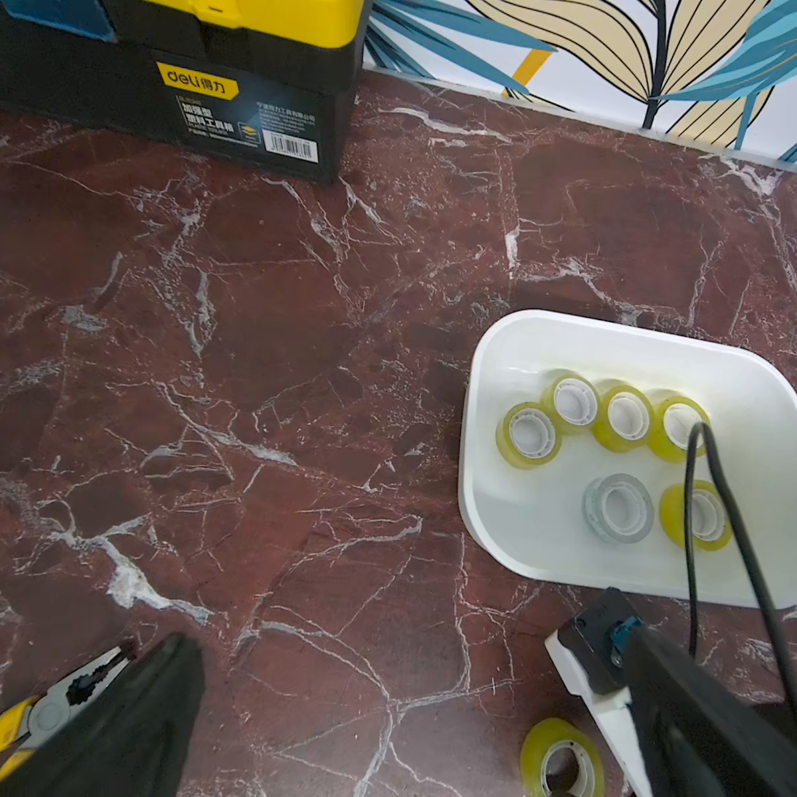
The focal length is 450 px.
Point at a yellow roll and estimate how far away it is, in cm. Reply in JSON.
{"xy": [529, 441], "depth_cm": 34.1}
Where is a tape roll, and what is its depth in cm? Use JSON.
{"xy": [552, 737], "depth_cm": 28.1}
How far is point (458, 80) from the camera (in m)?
0.471
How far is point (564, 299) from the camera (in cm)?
39.6
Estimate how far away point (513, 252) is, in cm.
40.2
